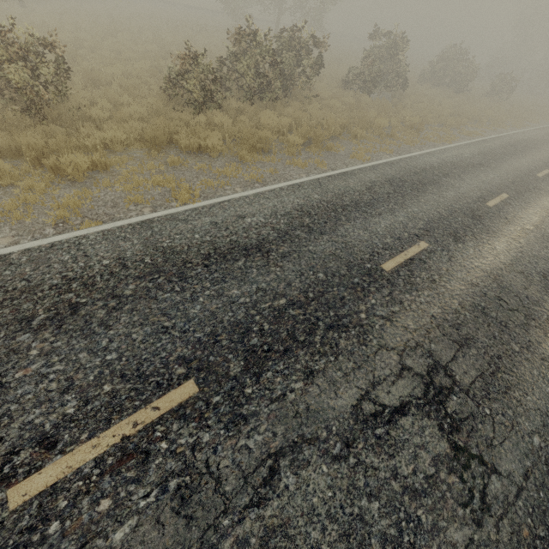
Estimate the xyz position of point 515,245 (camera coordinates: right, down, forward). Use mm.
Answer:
(6268, -746, 7125)

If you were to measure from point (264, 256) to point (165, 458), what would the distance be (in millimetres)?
3359

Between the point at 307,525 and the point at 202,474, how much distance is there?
1.11 m

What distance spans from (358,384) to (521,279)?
5236 mm

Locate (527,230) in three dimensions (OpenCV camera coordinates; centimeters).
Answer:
(724, -127, 787)

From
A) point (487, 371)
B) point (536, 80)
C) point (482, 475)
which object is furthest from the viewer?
point (536, 80)

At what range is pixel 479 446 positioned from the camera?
3457mm

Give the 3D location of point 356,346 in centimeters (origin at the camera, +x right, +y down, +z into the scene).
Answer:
(122, 108, 410)

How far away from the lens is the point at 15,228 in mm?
4926

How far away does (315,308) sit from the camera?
4.46 metres

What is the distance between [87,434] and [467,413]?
4.61 meters

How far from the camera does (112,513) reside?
243cm

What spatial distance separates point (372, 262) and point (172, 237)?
3.95 meters

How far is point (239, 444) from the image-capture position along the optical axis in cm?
297

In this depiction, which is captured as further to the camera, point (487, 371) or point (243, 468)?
point (487, 371)

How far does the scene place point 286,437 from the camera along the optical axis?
309cm

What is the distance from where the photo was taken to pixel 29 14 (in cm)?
1705

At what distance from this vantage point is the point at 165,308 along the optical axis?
400cm

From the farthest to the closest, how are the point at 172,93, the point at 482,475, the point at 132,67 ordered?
the point at 132,67
the point at 172,93
the point at 482,475

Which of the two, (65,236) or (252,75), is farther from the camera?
(252,75)

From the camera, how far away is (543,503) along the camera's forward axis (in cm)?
318

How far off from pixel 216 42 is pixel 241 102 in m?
15.9

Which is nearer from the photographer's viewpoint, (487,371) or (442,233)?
(487,371)
